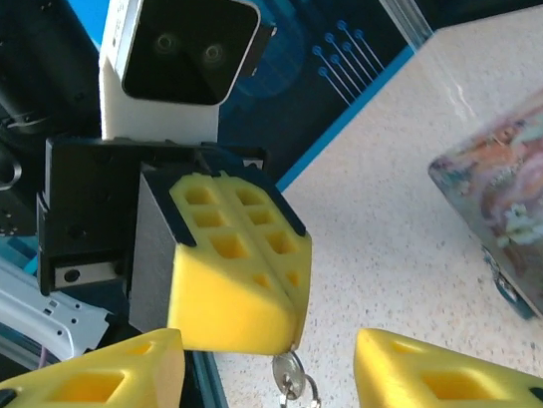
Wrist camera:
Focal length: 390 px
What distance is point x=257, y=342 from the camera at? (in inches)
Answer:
Roughly 4.3 in from the viewpoint.
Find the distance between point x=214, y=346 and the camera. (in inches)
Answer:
Approximately 4.4 in.
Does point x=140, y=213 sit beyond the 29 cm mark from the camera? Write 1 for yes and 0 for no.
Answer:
0
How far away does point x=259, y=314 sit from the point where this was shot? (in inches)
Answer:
I'd say 4.2 in.
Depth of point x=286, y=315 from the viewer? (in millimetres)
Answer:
Point x=286, y=315 sits about 105 mm away.
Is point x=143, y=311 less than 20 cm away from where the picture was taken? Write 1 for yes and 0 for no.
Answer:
1
